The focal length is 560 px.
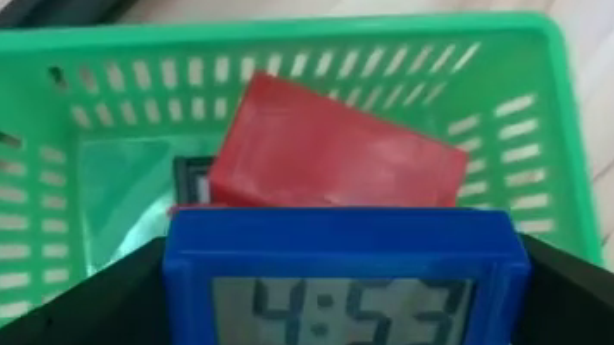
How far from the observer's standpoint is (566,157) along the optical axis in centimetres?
14.6

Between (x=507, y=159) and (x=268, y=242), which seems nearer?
(x=268, y=242)

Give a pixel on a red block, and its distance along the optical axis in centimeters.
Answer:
(332, 159), 14.4 centimeters

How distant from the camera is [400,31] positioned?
0.14 m

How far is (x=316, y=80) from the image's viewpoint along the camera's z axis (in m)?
0.16

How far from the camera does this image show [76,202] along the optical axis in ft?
0.56

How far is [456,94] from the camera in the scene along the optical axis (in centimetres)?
17.7

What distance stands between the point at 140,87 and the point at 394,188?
73 millimetres

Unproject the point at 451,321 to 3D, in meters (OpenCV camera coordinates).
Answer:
(0.025, 0.026, 0.098)

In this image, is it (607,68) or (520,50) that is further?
(607,68)

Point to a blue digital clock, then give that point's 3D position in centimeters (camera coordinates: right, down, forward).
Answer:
(340,306), at (0.6, 2.3, 9.6)

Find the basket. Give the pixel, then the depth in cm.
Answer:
(254, 43), 13.5 cm

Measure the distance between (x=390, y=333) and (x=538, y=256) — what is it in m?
0.03

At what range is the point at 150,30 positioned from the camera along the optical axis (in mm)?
128

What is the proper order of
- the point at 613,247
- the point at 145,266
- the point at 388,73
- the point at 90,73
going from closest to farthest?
the point at 145,266
the point at 90,73
the point at 388,73
the point at 613,247

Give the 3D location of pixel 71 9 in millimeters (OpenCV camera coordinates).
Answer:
(-73, -51, 170)

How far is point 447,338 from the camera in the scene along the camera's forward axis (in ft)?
0.33

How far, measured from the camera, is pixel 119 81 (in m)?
0.14

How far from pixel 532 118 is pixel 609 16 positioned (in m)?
0.10

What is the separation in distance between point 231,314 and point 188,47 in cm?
6.7
